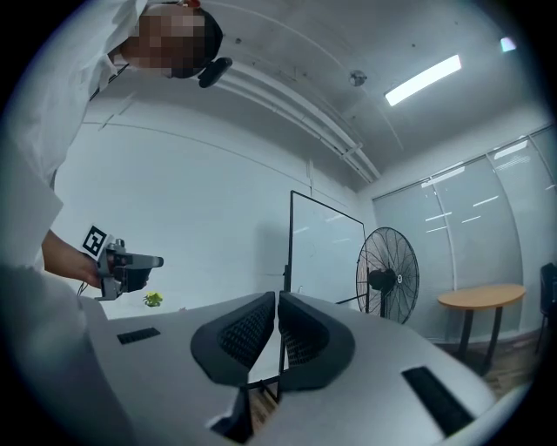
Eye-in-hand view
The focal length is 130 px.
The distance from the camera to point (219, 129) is 1170 millimetres.
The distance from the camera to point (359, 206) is 2375 millimetres.
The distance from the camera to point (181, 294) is 699 millimetres.
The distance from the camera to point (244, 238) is 1051 millimetres.
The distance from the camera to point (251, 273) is 1005 millimetres.
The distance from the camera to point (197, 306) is 729 millimetres.
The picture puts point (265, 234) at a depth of 1156 millimetres.
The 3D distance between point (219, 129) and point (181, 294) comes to 1575 millimetres.
